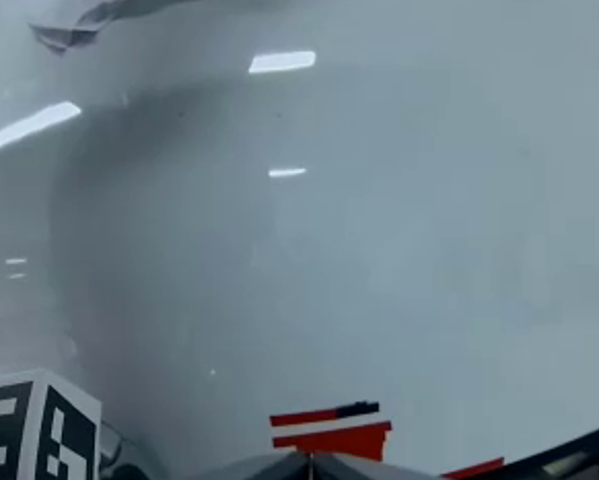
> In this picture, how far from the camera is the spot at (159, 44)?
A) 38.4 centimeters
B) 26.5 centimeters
B) 26.5 centimeters
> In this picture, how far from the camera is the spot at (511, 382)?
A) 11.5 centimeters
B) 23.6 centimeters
B) 23.6 centimeters
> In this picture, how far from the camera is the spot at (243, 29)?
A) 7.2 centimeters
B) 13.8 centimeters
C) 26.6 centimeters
C) 26.6 centimeters
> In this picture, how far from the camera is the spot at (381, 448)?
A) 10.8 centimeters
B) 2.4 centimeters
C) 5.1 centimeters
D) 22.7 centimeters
D) 22.7 centimeters
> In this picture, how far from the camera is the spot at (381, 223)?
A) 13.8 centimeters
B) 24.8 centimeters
B) 24.8 centimeters
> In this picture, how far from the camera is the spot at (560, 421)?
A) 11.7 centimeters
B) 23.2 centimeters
B) 23.2 centimeters
